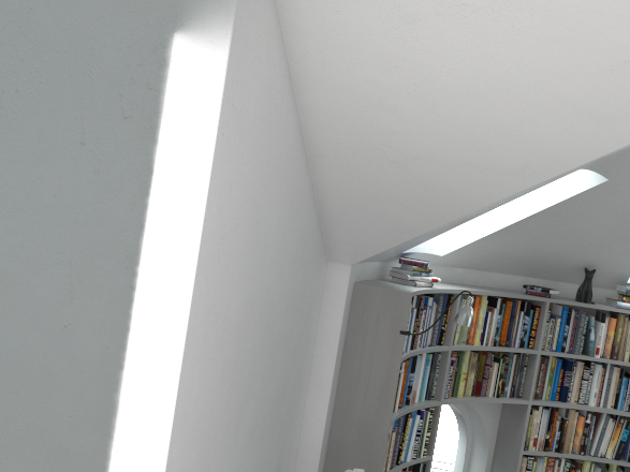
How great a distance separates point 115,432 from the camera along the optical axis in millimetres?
2741

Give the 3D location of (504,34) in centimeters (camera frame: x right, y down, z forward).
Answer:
(60, -63, 298)

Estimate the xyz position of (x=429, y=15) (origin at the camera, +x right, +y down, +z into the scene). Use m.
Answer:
(0.36, -0.69, 2.98)

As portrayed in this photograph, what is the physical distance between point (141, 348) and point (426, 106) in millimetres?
1423

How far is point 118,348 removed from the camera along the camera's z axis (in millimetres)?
2736

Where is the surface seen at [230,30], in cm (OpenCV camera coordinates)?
(-23, -56, 267)

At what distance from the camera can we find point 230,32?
2.67m

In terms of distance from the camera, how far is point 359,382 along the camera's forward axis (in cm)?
553

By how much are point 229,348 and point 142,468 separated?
622 millimetres

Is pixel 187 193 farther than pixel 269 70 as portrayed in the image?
No

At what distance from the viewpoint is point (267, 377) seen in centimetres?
404

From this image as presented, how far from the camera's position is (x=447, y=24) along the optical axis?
118 inches

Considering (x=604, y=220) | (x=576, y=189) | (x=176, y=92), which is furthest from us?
(x=604, y=220)

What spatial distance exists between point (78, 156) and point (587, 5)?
59.9 inches

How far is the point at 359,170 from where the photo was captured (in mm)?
4115

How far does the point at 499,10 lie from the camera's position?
287 cm

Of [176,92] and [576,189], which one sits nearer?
[176,92]

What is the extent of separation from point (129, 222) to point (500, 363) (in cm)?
458

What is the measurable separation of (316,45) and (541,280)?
14.4ft

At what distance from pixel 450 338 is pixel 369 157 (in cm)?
265

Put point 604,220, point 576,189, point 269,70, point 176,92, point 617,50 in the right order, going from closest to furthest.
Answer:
point 176,92
point 617,50
point 269,70
point 576,189
point 604,220

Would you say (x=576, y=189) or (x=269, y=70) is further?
(x=576, y=189)

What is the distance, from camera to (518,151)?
365 cm
